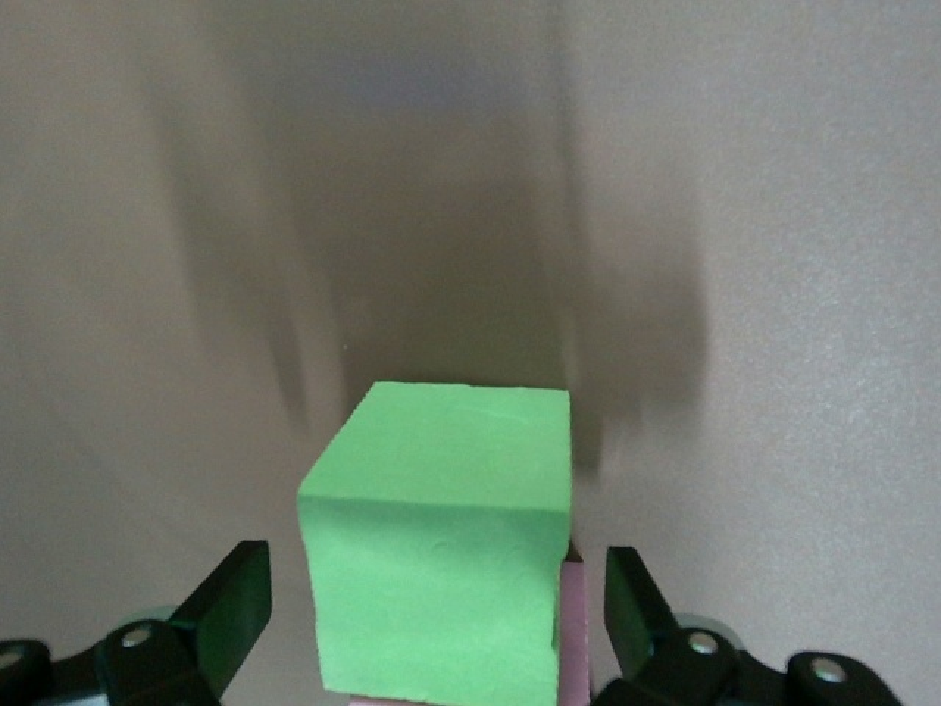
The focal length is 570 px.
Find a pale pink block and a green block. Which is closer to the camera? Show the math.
Pale pink block: at (574, 621), depth ≈ 19.2 cm
Green block: at (435, 500), depth ≈ 11.8 cm
Compare the depths: 11.8 < 19.2
Closer: green block
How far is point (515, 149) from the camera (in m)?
0.147
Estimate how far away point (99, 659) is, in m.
0.099
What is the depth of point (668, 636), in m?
0.110
